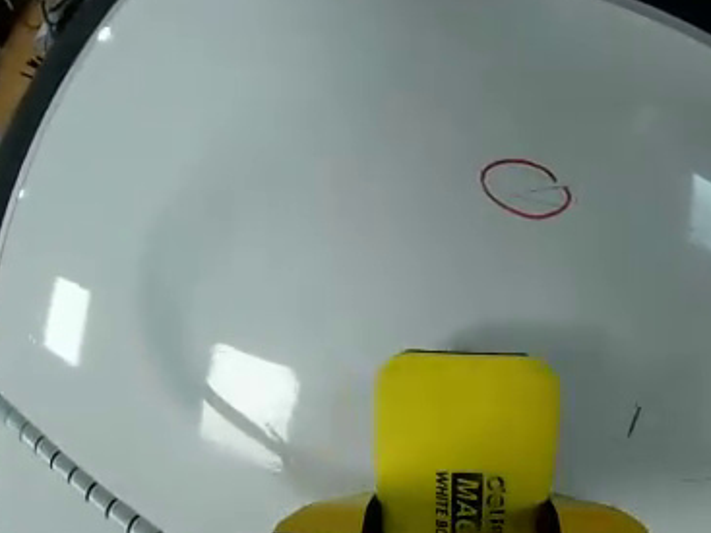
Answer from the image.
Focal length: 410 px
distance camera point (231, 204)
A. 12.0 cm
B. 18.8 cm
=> B
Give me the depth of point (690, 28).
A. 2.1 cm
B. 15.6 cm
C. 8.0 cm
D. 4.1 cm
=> B
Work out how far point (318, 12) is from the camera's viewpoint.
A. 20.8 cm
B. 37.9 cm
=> A
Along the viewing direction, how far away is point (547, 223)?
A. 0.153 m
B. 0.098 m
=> A
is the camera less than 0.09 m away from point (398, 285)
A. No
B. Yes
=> A
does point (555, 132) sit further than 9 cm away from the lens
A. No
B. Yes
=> B
